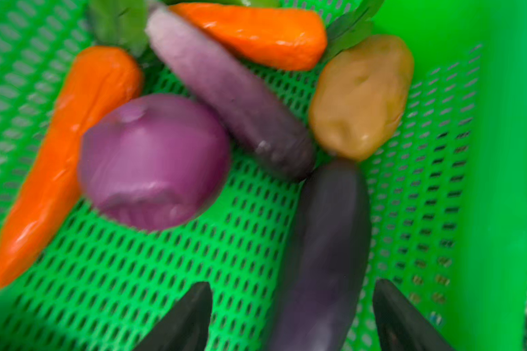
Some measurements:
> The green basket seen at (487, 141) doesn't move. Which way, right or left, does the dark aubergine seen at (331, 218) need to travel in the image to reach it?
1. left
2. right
2. right
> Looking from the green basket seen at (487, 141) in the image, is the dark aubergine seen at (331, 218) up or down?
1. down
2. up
1. down
